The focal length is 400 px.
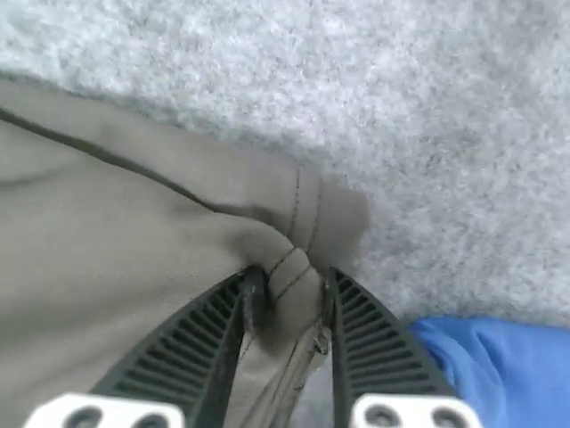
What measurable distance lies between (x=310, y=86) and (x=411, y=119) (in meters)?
0.039

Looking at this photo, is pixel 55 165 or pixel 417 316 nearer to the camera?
pixel 55 165

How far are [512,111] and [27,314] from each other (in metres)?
0.185

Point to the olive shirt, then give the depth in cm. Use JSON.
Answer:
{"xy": [134, 224], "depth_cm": 13.3}

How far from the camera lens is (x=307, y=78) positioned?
5.55 inches

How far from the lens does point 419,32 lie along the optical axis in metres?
0.142

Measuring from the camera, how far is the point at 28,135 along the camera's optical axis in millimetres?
125

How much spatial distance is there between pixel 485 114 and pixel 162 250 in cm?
12.7

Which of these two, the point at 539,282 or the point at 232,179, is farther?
the point at 539,282

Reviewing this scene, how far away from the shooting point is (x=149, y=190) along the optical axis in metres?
0.132

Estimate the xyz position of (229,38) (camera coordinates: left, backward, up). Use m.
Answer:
(0.017, -0.136, 0.057)

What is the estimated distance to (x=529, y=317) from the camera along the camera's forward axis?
172 millimetres

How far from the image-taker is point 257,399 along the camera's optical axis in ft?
0.481

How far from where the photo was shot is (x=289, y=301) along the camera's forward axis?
13.7cm

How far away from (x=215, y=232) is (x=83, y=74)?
68 millimetres

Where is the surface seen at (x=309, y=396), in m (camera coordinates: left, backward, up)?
(-0.012, -0.168, -0.077)

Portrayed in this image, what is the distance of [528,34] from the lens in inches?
5.78

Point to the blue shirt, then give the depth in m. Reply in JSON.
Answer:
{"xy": [481, 358], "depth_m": 0.146}
